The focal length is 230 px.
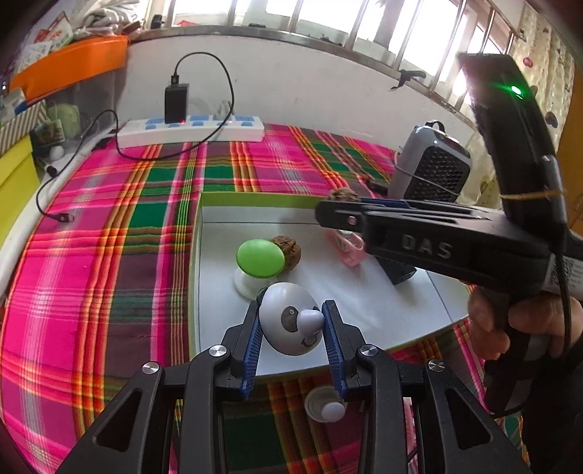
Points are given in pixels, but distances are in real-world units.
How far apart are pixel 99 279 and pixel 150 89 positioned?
0.47m

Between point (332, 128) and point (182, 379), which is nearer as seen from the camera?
point (182, 379)

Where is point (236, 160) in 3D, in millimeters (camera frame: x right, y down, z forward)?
(-76, -106, 298)

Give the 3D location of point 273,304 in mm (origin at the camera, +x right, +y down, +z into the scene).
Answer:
(-8, 32, 104)

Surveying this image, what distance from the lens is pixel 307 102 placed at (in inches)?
18.44

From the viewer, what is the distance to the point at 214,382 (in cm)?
6.0

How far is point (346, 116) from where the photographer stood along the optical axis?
0.51 metres

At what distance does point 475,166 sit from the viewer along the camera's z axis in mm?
575

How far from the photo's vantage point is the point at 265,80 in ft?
1.37

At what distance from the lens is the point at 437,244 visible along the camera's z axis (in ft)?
0.23

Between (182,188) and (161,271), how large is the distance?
0.11 meters

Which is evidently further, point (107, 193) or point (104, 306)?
point (107, 193)

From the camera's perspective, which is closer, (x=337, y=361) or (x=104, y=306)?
(x=337, y=361)

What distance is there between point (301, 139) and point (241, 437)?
449mm

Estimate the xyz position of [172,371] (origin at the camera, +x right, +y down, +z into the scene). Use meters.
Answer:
(-0.044, 0.049, 0.065)

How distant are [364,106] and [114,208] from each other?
56.4 cm

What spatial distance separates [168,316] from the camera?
0.13m

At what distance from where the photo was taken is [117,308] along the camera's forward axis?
0.12 meters

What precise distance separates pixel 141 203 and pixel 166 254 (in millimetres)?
79

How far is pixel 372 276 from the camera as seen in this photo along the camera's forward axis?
0.665 ft

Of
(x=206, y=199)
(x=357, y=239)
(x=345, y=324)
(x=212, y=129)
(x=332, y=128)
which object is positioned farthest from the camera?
(x=332, y=128)

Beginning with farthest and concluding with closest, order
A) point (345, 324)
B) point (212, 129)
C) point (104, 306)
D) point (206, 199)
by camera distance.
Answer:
point (212, 129) > point (206, 199) > point (104, 306) > point (345, 324)

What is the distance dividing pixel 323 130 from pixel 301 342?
21.15 inches
